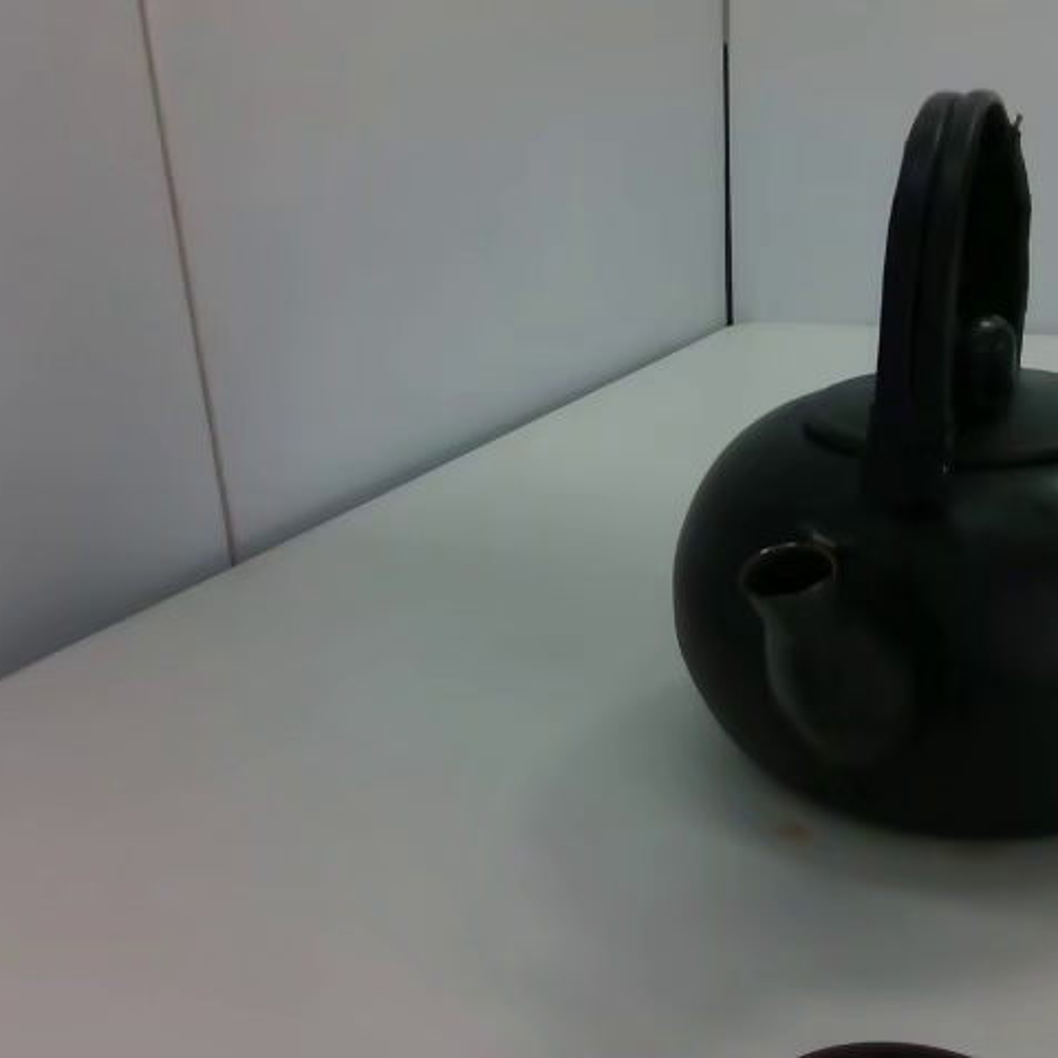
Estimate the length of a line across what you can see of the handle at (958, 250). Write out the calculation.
Physical size ≈ 9.0 cm
Endpoints: (933, 500), (975, 92)
Size in the image = √((975 − 933)² + (500 − 92)²) = 410 px
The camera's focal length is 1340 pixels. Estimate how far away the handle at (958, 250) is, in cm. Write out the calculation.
Depth = focal length × physical size / size in the image = 1340 × 9.0 / 410 = 29.4 cm
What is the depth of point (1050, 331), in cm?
73.0
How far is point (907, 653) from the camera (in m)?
0.261
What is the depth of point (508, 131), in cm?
60.8
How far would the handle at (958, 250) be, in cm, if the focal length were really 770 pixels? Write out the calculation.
Depth = focal length × physical size / size in the image = 770 × 9.0 / 410 = 16.9 cm
